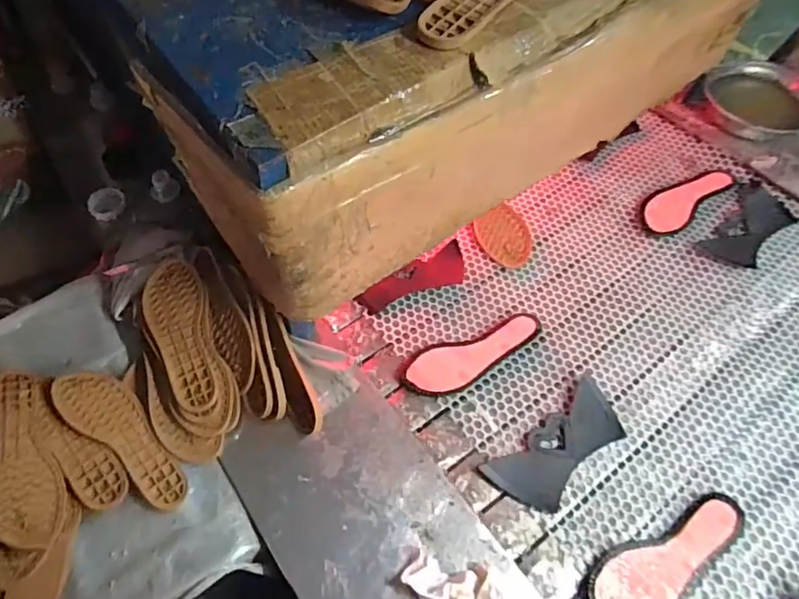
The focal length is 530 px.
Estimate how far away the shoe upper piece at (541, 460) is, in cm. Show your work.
Edges: (494, 486), (601, 390)
Physical size ≈ 20.2 cm
Apparent size = sqrt((601 - 494)^2 + (486 - 390)^2) = 144 px
Distance = focal length * physical size / apparent size = 530 * 20.2 / 144 = 74.3 cm
